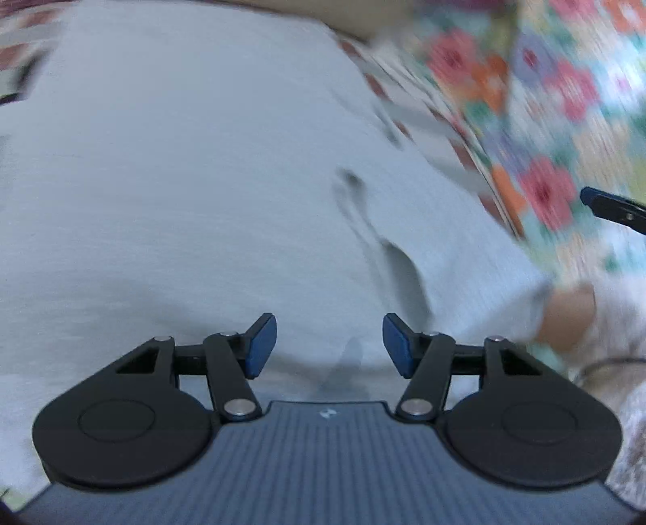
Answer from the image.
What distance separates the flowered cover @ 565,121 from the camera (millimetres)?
483 millimetres
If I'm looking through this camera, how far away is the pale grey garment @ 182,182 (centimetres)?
24.7 centimetres
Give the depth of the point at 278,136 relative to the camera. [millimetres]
332 millimetres
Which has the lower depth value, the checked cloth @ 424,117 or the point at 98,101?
The point at 98,101
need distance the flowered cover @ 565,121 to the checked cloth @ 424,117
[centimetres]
35.6 centimetres
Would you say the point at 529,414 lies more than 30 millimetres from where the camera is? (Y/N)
Y
